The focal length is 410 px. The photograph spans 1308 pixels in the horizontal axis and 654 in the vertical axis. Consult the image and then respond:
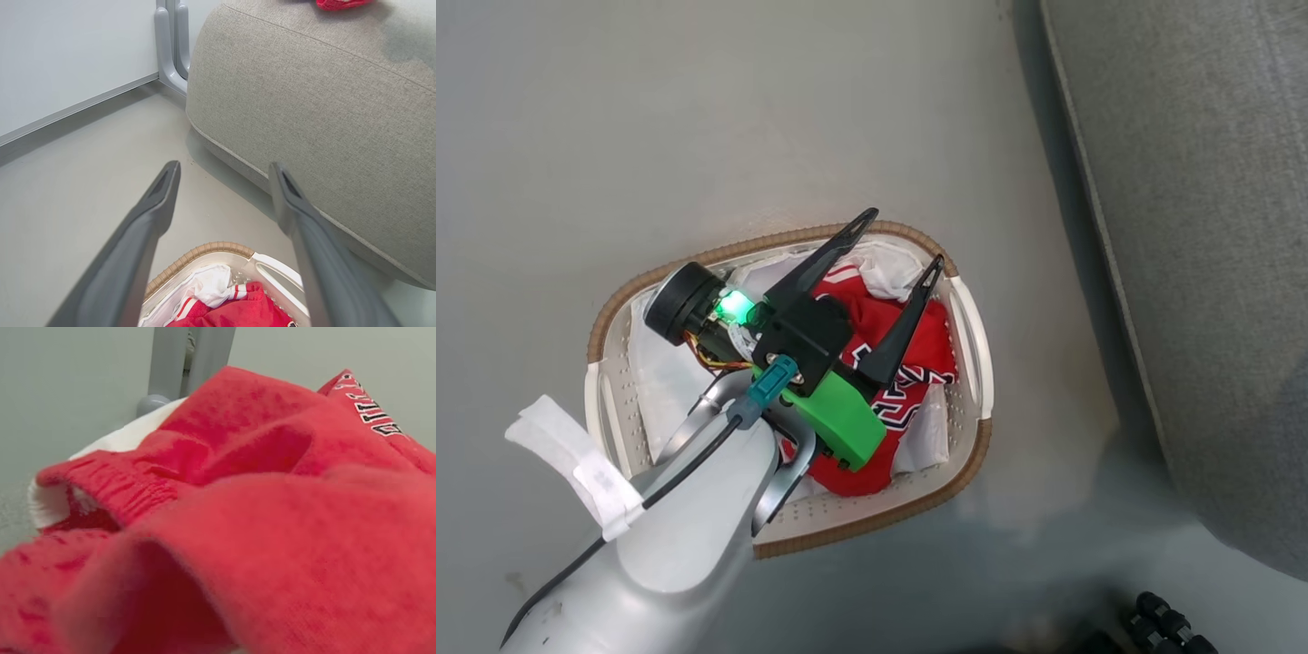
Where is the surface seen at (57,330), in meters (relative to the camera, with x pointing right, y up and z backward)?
(-0.154, 0.158, -0.491)

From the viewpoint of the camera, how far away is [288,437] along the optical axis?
142 mm

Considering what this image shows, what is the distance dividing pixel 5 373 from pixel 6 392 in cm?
2.2

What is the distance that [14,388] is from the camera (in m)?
0.524

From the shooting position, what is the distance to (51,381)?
52.2 centimetres

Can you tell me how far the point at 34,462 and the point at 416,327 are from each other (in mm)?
508

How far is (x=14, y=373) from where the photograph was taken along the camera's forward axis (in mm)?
515

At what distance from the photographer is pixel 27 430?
1.823ft

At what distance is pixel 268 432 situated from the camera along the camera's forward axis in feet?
0.483

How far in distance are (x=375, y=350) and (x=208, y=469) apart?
463 mm

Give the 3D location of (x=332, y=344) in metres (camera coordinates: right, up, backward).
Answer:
(0.143, 0.184, -0.520)

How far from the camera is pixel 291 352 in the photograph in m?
0.523

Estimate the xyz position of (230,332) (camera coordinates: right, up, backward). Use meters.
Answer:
(0.018, 0.178, -0.504)

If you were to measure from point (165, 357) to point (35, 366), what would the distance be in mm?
132

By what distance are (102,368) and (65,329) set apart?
0.159ft

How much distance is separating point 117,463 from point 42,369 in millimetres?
414

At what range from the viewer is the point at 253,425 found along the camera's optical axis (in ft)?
0.528

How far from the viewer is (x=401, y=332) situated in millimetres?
513
